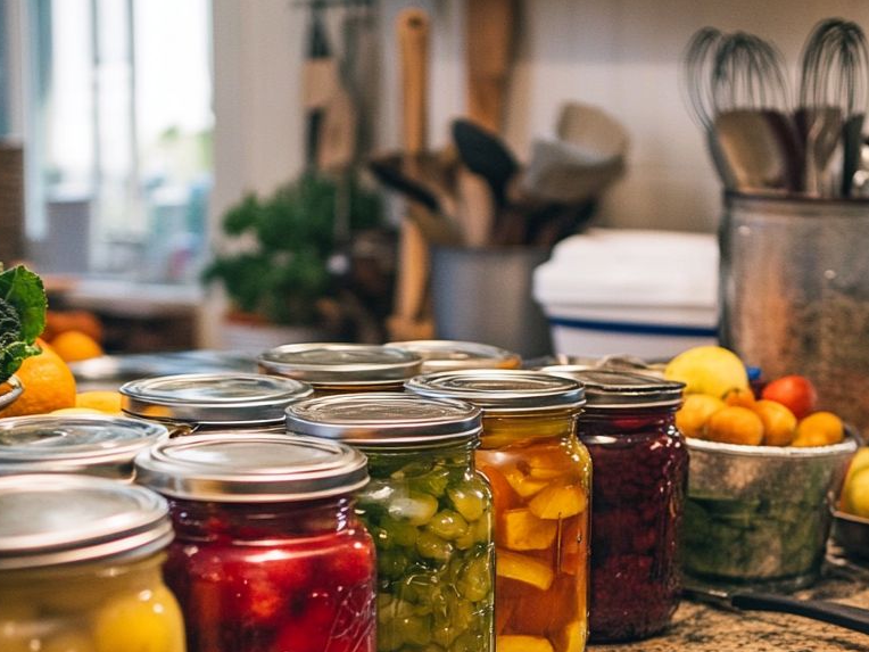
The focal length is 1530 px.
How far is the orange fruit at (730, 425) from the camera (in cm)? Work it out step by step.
Edges: (705, 422), (764, 431)
Physical size: about 4.8 cm
Apparent size = sqrt((764 - 705)^2 + (431 - 422)^2) = 60 px
Depth = focal length * physical size / apparent size = 1530 * 4.8 / 60 = 122.4 cm
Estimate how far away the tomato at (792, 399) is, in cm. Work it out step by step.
Edges: (767, 382), (814, 410)
Physical size: about 4.8 cm
Apparent size = sqrt((814 - 767)^2 + (410 - 382)^2) = 55 px
Depth = focal length * physical size / apparent size = 1530 * 4.8 / 55 = 133.5 cm
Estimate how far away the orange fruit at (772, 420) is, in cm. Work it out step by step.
Edges: (774, 401), (774, 446)
Physical size: about 3.8 cm
Apparent size = 446 - 401 = 45 px
Depth = focal length * physical size / apparent size = 1530 * 3.8 / 45 = 129.2 cm
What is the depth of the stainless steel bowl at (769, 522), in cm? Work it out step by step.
Edges: (686, 447), (857, 447)
Physical size: about 14.1 cm
Apparent size = 857 - 686 = 171 px
Depth = focal length * physical size / apparent size = 1530 * 14.1 / 171 = 126.2 cm
